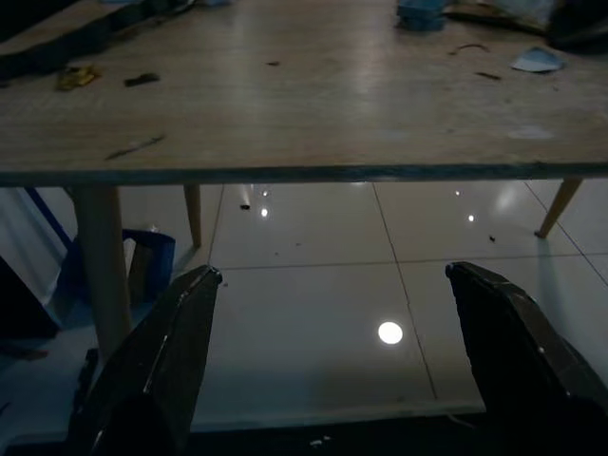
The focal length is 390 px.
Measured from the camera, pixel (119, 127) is twenty-eight centimetres away.
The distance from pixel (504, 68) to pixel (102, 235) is forty-five centimetres.
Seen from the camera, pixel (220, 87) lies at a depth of thirty-two centimetres.
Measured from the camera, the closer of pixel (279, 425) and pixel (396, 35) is pixel (396, 35).
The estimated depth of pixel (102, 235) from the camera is forty-five centimetres.
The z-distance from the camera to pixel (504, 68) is thirty-four centimetres.
